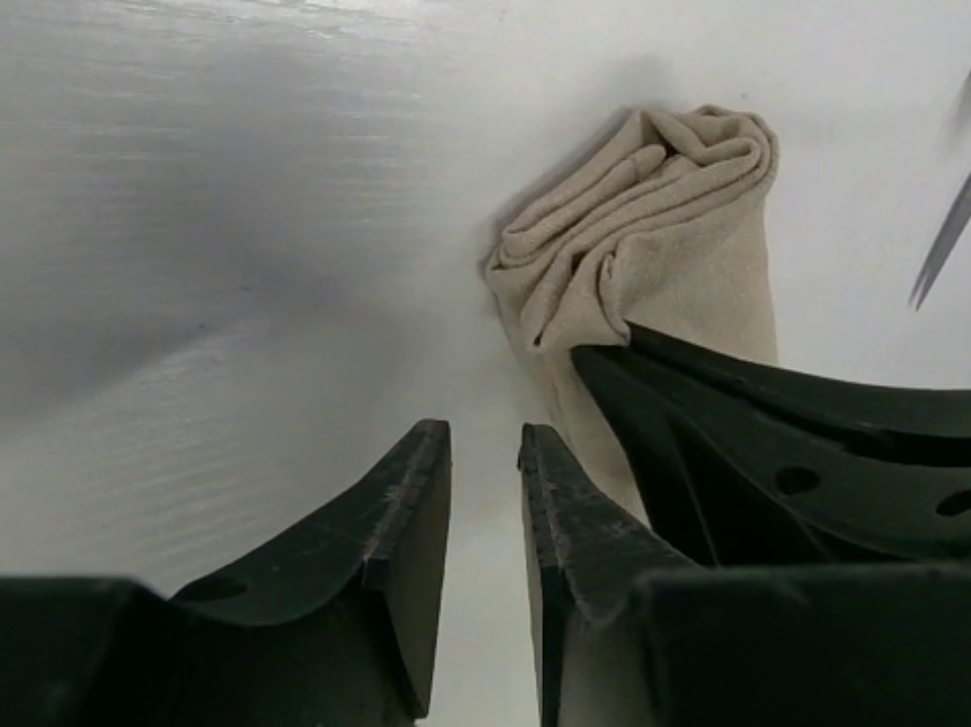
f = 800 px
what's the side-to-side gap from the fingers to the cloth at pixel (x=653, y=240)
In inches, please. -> right: 1.6
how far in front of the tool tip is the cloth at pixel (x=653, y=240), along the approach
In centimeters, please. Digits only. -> 6.6
